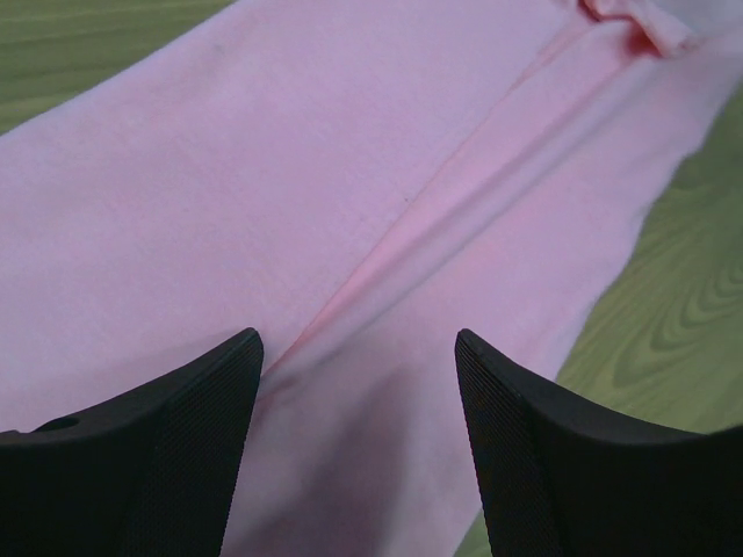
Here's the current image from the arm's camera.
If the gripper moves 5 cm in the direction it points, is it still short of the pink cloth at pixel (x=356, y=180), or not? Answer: yes
